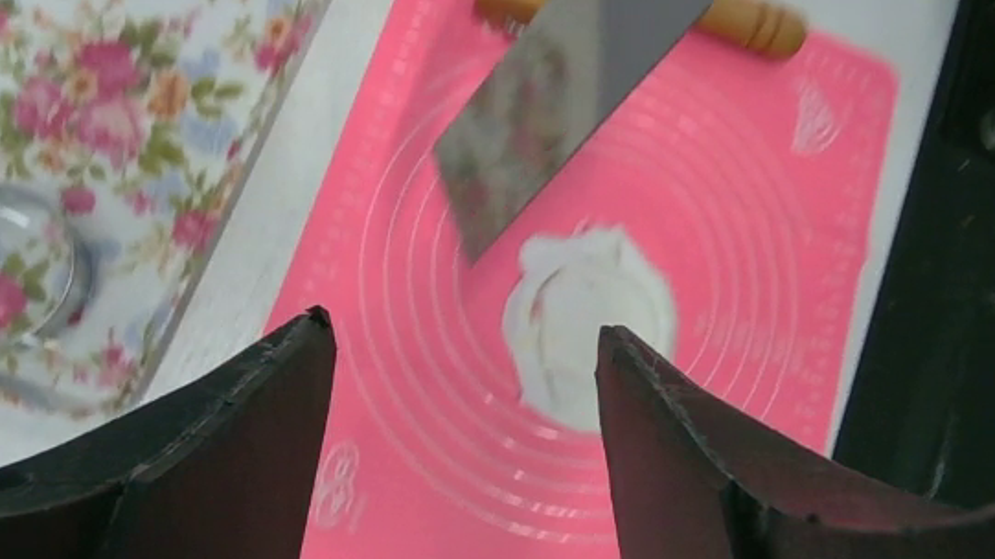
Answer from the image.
Q: If the camera image is displayed rotated a half-turn, which side, right or left, would the wooden rolling pin @ [749, 19] be on relative to the dough @ [593, 285]?
A: left
Q: To drag the wooden rolling pin @ [749, 19] toward the centre of the photo, which way should it be pulled, left or right?
A: left
Q: Which side edge of the frame is the tray @ [46, 19] closest to: left or right?
A: left
